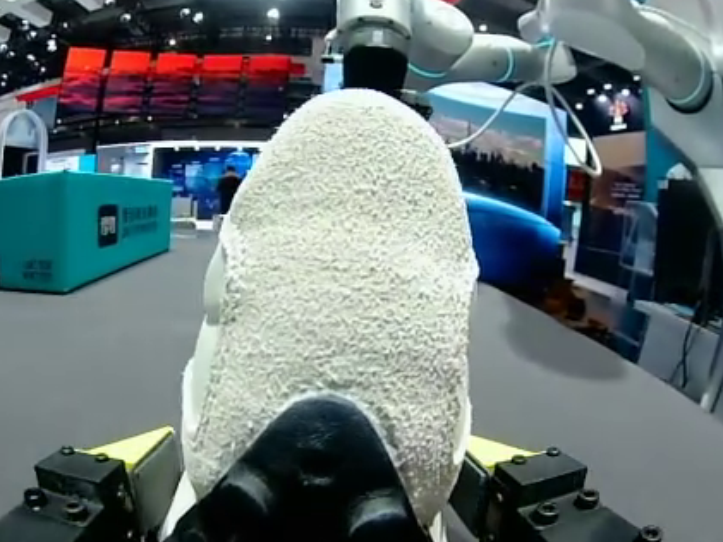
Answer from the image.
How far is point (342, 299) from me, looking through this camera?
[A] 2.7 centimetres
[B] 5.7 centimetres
[B]

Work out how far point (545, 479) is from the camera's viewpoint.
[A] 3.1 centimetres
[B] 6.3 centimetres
[B]

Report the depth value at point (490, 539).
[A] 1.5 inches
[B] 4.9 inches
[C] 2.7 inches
[C]

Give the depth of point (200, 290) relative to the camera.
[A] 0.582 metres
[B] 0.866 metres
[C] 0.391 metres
[C]

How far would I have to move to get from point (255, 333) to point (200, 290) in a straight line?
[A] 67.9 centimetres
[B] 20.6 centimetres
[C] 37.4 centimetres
[C]

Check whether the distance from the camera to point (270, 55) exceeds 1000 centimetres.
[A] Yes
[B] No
[B]

